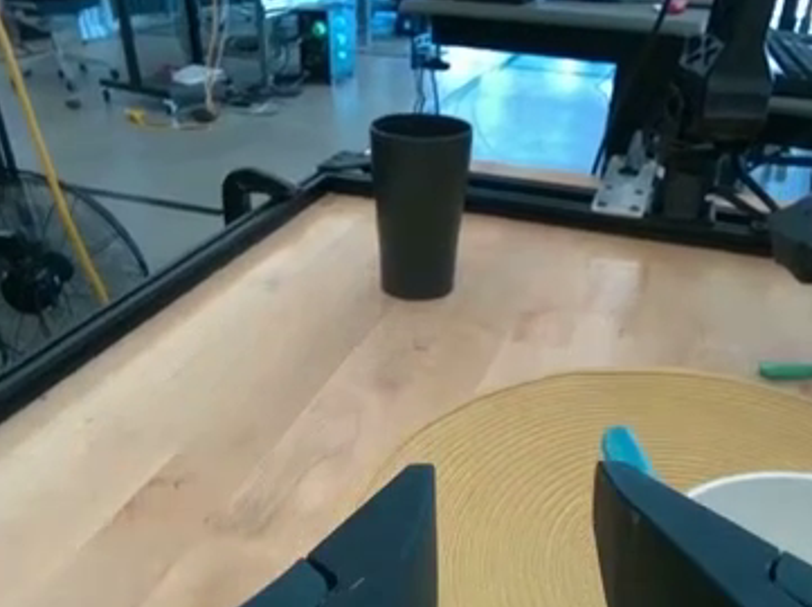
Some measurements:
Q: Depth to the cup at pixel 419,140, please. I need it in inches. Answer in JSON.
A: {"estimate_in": 19.8}
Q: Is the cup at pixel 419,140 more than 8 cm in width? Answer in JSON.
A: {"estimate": false}
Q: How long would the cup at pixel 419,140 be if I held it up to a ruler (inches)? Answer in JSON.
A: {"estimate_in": 5.5}
